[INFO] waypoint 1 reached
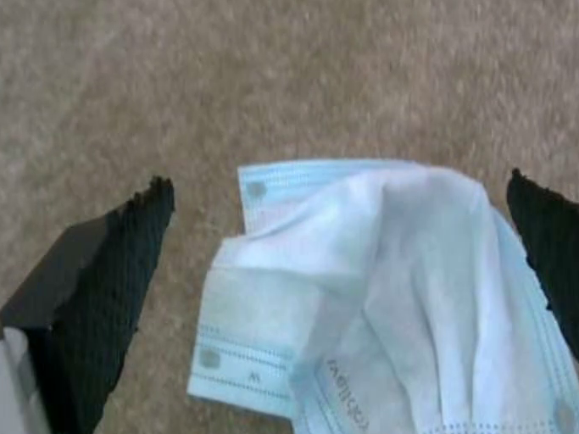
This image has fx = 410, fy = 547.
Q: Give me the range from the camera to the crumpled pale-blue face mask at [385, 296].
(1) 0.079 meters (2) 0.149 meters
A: (2)
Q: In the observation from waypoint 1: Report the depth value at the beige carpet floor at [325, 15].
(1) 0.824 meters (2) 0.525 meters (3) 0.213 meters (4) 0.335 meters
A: (3)
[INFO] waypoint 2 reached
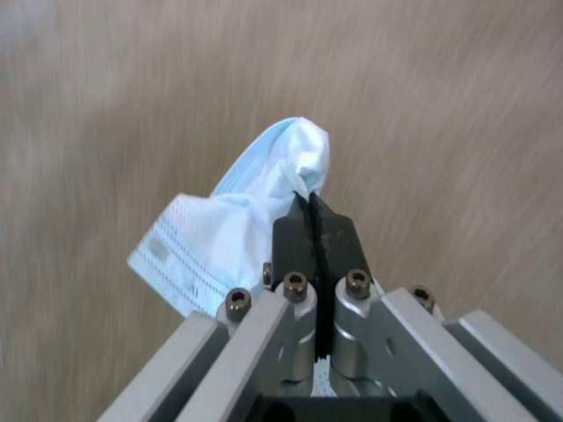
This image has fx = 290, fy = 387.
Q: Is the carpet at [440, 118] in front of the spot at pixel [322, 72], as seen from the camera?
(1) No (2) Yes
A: (2)
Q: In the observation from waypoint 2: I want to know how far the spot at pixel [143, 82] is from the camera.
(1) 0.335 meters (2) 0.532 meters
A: (1)
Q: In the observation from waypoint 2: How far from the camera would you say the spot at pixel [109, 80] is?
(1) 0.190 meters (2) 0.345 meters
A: (2)
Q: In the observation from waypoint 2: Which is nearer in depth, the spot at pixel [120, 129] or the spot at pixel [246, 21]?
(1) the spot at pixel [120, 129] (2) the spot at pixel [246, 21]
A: (1)
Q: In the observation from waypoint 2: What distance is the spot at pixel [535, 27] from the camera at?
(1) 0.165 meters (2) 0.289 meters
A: (2)
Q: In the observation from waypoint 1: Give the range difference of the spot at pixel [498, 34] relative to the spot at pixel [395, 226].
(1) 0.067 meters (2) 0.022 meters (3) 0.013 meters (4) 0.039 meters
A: (4)
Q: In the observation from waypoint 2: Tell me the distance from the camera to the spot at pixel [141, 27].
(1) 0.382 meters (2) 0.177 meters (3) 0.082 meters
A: (1)
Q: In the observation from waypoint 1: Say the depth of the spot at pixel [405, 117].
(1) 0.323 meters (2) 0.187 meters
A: (2)
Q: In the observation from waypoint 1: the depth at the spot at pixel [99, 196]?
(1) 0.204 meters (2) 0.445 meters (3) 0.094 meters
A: (1)
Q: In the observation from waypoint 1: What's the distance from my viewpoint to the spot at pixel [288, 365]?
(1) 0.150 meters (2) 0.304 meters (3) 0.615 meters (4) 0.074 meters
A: (1)
